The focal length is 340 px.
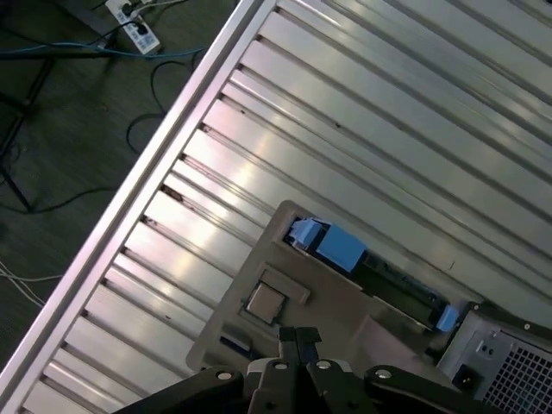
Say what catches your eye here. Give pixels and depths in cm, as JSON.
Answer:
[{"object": "power strip", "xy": [139, 35], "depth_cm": 121.2}, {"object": "tray", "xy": [345, 302], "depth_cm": 36.7}, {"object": "disk", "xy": [392, 285], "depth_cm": 22.2}, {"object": "case", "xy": [500, 354], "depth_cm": 32.0}, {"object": "chip", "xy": [266, 300], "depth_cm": 35.6}]

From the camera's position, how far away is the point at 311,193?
38.4cm

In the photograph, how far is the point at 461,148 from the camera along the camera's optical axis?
0.388 metres

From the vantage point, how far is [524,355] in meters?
0.296

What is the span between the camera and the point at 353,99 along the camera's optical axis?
1.274 feet

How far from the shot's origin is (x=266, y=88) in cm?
38.5

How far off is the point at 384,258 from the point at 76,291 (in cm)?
33.9

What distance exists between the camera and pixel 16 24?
117.2 cm

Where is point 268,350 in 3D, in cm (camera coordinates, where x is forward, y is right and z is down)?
(36.0, -0.6, 14.7)

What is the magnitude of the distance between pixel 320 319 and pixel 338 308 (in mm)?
23

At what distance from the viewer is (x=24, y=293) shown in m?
1.189

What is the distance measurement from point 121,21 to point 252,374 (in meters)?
1.405

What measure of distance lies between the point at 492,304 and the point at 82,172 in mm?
1264

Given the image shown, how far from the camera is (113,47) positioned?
3.931 ft

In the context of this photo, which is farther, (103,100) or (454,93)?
(103,100)

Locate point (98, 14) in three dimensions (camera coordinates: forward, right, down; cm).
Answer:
(119.8, -62.0, -69.7)

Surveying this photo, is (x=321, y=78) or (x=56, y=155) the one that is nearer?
(x=321, y=78)

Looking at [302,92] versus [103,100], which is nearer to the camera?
[302,92]
